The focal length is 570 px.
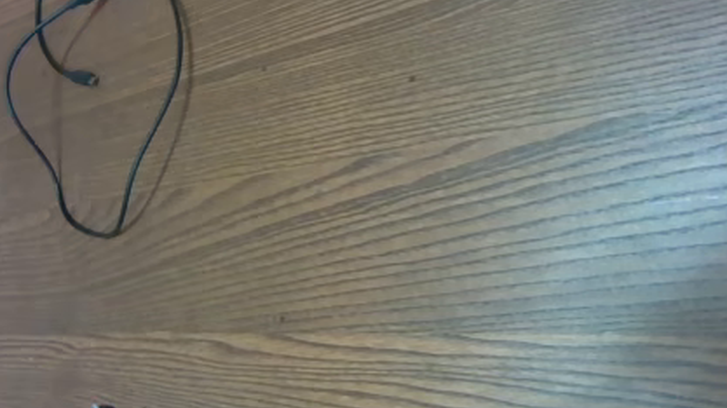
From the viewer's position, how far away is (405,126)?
1.242ft

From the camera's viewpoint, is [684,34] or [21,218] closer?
[684,34]

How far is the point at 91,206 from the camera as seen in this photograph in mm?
552

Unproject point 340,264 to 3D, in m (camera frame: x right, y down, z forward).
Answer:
(-0.015, 0.042, 0.397)

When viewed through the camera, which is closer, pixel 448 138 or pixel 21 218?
pixel 448 138

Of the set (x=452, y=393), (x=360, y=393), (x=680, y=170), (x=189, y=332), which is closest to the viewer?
(x=680, y=170)

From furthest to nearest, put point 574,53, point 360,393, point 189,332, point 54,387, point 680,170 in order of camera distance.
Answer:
point 54,387 → point 189,332 → point 360,393 → point 574,53 → point 680,170

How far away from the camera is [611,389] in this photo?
29.4 centimetres

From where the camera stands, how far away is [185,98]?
19.49 inches

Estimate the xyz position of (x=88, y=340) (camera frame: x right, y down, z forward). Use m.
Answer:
(-0.252, 0.127, 0.541)

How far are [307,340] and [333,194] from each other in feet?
0.35

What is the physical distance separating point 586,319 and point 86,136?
18.99 inches

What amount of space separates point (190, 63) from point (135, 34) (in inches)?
3.22

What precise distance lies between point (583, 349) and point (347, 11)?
0.28 m

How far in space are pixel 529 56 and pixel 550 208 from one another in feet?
0.30

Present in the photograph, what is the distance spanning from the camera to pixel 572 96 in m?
0.32

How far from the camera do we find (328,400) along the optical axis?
0.39 metres

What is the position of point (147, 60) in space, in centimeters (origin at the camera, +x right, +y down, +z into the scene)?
(-18.8, -12.6, 52.5)

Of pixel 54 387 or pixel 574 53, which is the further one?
pixel 54 387

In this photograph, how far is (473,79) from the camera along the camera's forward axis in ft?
1.16

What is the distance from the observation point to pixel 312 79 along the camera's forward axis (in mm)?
424

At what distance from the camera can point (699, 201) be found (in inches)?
10.98

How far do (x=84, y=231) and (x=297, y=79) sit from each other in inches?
10.68
